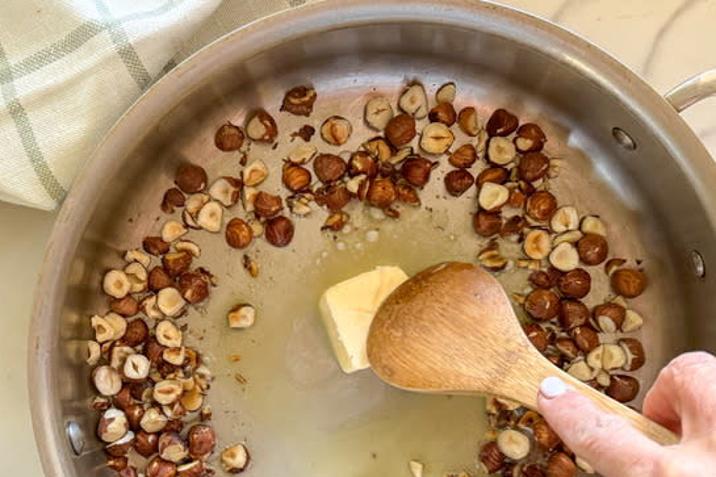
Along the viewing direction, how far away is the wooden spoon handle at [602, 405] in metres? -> It's about 0.412 meters away.
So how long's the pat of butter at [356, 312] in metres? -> Best guess, 0.045 meters.
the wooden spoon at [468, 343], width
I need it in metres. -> Maybe 0.050 meters.
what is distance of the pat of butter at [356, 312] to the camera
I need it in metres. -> The camera is 0.488 meters from the pat of butter at [356, 312].
